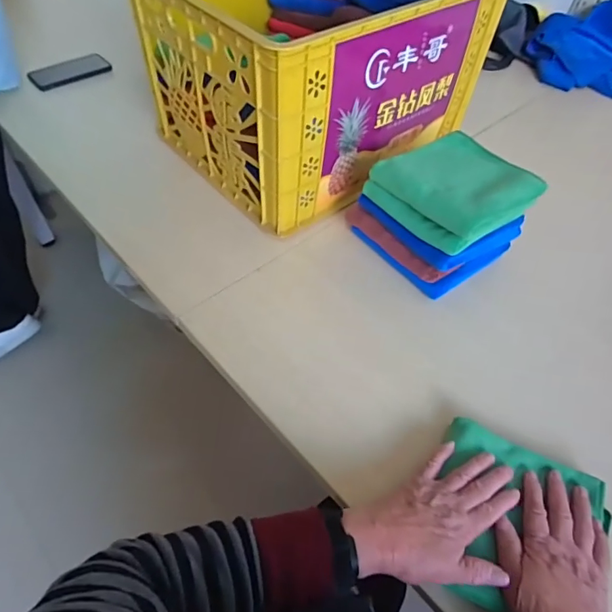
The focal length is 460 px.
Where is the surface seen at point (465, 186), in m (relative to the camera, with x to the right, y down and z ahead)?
(0.207, -0.156, 0.601)

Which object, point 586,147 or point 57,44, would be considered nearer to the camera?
point 57,44

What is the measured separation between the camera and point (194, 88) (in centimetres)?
68.7

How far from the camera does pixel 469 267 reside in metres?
0.66

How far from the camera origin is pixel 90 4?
135.6 centimetres

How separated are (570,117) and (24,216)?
6.184 feet

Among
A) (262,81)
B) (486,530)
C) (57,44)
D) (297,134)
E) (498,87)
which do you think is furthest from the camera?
(498,87)

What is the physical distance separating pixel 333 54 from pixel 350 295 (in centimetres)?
30.2

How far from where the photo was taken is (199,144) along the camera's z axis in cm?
77.7

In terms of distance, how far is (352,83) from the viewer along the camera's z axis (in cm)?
60.0

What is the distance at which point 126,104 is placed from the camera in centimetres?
102.9

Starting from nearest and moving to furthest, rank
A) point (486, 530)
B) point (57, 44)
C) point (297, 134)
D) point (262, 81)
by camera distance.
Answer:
point (486, 530) < point (262, 81) < point (297, 134) < point (57, 44)

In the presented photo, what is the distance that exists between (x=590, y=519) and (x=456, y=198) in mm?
373

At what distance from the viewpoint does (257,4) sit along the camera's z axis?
0.89 m

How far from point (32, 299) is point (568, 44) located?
5.389ft

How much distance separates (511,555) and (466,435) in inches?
4.69

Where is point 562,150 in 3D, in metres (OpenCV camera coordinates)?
(0.770, -0.466, 1.385)

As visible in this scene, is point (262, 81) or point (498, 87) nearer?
point (262, 81)

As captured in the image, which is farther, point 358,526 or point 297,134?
point 297,134

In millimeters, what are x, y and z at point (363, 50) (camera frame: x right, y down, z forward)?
(72, -319, 577)

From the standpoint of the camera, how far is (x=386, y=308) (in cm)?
63.5

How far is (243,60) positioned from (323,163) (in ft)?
0.57

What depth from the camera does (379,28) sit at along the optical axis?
0.57m
